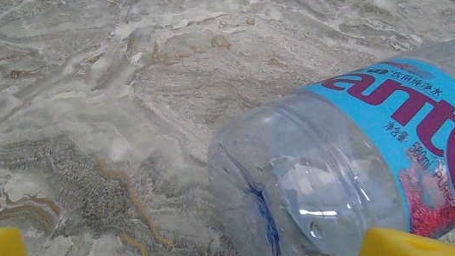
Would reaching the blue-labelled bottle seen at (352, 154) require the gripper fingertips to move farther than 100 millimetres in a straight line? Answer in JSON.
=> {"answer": false}
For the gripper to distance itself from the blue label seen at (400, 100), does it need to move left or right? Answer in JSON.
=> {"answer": "left"}
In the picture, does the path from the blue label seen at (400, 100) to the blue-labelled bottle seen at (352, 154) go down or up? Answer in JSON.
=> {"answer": "down"}
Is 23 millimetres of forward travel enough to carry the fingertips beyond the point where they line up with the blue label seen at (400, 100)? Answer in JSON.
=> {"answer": false}
